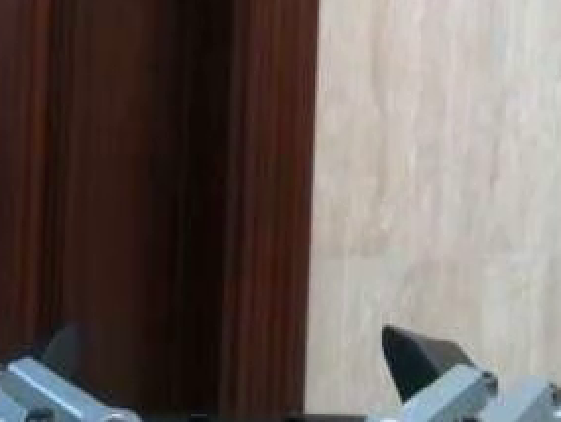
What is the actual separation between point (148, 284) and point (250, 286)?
12.3 cm

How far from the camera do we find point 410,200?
0.663 meters

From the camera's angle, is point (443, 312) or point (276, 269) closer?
point (276, 269)

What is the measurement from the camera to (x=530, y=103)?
74.3cm

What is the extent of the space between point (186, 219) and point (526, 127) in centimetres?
39.0

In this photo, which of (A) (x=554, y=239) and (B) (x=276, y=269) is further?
(A) (x=554, y=239)

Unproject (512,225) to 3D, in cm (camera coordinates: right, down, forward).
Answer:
(24.9, 0.9, 74.0)

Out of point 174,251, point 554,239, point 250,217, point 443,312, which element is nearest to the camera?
point 250,217

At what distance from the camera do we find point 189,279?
603 mm

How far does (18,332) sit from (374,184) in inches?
13.85

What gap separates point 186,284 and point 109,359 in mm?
95

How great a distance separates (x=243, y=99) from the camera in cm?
55.3

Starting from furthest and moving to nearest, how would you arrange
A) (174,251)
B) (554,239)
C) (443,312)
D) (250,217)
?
(554,239) > (443,312) > (174,251) > (250,217)

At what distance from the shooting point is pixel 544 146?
759 mm

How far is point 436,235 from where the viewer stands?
68.4 cm

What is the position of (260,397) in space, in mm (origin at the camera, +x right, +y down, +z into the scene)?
(-20, 118, 566)

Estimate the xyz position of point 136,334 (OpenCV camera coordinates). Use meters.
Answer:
(-0.143, 0.090, 0.626)

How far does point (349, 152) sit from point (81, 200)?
255 mm

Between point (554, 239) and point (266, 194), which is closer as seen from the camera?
point (266, 194)

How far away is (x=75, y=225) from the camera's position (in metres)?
0.588

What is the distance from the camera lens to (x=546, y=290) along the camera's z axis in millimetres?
775

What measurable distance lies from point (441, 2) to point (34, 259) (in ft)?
1.457

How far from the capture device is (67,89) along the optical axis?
0.572 m
